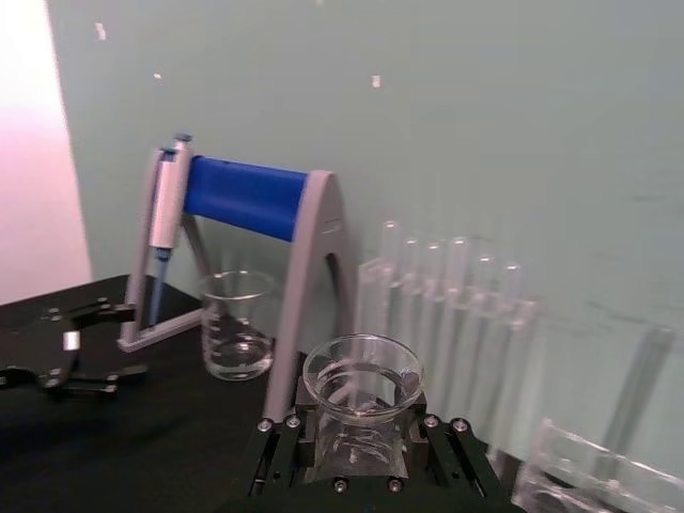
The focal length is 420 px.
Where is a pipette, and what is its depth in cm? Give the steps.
Location: (172, 181)
Opposite edges: (152, 228), (177, 232)
Size in the image = √((177 - 152)² + (232 - 228)²) = 25 px
True size ≈ 2.9 cm
Depth = focal length · true size / size in the image = 420 · 2.9 / 25 = 48.7 cm
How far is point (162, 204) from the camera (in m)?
0.496
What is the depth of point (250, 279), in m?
0.567
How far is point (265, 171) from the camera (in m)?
0.438
